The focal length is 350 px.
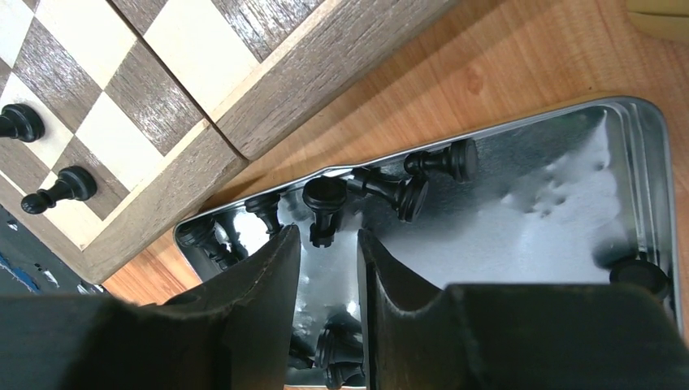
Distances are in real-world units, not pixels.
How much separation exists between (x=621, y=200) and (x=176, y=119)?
15.4cm

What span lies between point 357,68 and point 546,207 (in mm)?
85

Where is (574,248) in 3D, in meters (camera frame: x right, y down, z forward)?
(0.087, 0.021, 0.129)

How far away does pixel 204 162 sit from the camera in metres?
0.127

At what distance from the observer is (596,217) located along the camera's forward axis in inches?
4.77

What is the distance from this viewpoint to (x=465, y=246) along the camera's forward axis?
0.142 metres

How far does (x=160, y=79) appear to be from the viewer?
11.5 centimetres

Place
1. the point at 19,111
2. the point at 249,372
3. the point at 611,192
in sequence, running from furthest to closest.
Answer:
the point at 19,111 > the point at 611,192 > the point at 249,372

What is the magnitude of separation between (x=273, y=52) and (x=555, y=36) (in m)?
0.082

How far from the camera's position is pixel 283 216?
6.15 inches

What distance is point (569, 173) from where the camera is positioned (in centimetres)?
11.6

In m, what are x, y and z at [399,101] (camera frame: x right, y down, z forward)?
(0.020, -0.032, 0.122)

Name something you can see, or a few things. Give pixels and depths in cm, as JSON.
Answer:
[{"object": "shiny tin", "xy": [529, 204], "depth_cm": 12.6}]

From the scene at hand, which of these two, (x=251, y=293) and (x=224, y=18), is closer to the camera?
(x=251, y=293)

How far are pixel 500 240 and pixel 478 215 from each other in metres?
0.014

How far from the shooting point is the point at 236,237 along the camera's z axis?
17.5 cm

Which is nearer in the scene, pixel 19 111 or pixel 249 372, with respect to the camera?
pixel 249 372

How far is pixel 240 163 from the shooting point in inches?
4.82
